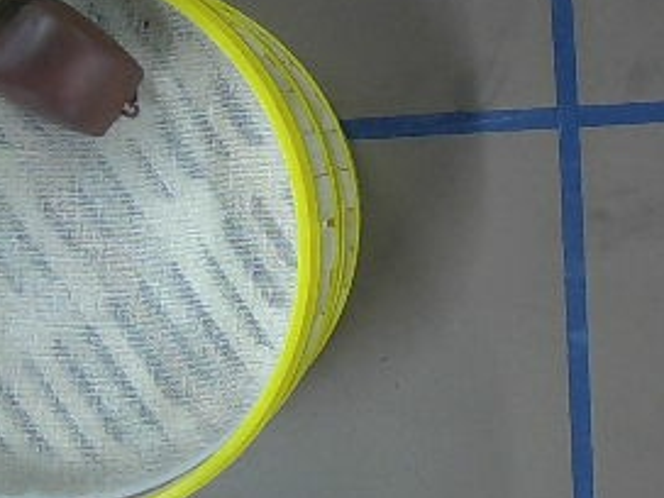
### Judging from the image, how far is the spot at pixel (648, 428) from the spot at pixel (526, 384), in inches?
2.4in

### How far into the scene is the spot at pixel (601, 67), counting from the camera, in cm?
51.1cm

